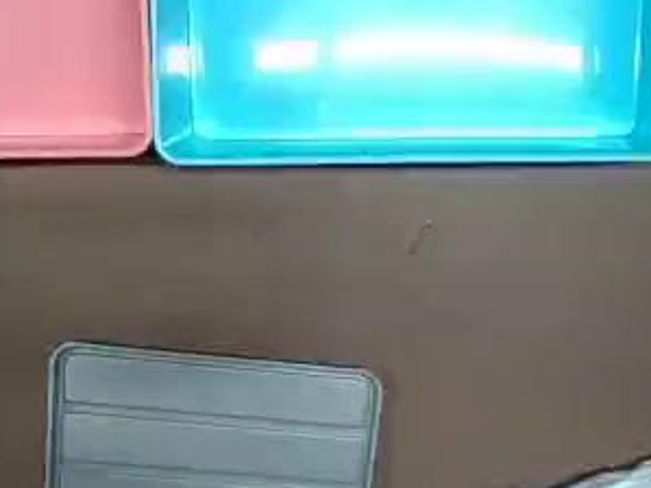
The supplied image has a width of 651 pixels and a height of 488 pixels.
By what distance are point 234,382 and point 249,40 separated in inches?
9.34

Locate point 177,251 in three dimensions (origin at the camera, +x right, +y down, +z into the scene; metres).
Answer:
(-0.104, 0.006, 0.587)

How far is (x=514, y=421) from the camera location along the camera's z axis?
613 millimetres

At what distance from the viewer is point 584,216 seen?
0.596 meters

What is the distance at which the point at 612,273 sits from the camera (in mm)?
601

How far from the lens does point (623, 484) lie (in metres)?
0.609

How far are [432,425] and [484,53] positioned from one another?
264 mm

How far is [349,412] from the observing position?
1.988 ft

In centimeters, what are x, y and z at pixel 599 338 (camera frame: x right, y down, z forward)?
(19.6, 6.8, 60.7)

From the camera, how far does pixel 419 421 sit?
0.611 meters

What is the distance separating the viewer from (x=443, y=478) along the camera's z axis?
2.025 feet

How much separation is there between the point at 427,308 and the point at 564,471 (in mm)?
163

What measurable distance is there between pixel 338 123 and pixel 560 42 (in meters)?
0.157

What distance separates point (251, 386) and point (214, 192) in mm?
141

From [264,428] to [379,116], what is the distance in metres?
0.235

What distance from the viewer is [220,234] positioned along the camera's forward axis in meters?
0.586

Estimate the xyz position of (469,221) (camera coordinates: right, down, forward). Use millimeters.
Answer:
(99, -15, 593)

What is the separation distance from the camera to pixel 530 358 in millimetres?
608
